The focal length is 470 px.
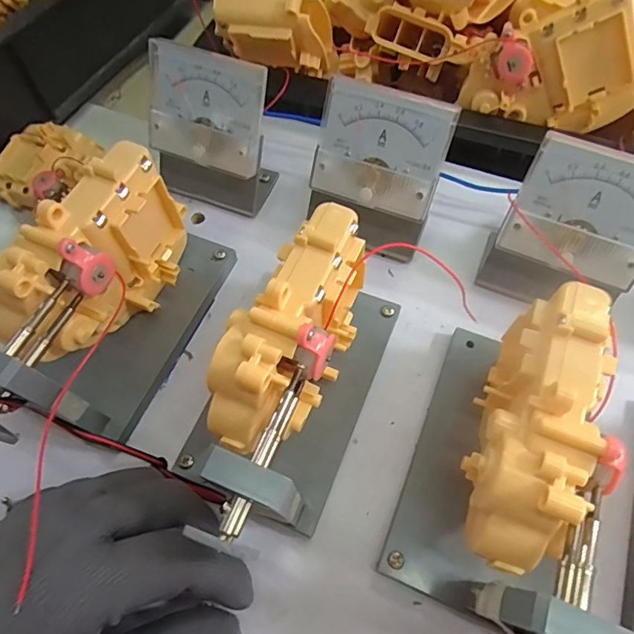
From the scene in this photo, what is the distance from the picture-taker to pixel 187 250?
0.862ft

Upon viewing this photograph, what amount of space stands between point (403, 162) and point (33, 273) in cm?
17.3

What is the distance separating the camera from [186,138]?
0.260 m

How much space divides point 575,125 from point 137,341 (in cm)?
28.4

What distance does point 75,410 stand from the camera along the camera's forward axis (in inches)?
7.65

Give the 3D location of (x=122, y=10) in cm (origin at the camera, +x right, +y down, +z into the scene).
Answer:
(-18.3, -28.8, 44.3)

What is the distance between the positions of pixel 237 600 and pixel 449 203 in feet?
0.777

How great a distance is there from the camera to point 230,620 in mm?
179

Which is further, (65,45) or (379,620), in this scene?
(65,45)

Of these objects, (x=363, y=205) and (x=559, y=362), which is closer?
(x=559, y=362)

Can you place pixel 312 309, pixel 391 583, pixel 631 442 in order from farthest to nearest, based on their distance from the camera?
1. pixel 631 442
2. pixel 391 583
3. pixel 312 309

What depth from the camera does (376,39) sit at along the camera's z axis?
321 millimetres

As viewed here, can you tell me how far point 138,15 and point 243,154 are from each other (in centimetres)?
32.6

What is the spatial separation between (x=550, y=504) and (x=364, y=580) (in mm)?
99

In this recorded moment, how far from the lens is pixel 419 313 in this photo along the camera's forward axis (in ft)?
0.837

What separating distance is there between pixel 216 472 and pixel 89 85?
16.75 inches

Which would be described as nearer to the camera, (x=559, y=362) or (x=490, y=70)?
(x=559, y=362)

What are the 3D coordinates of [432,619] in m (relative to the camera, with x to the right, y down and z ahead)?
(0.047, 0.123, 0.192)

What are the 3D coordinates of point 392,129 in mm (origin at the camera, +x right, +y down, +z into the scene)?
(37, -92, 232)

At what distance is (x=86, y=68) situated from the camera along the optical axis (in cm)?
44.5

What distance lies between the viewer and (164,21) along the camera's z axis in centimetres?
46.4

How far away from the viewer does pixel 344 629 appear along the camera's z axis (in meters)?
0.192

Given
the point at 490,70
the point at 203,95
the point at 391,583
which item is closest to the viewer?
the point at 391,583
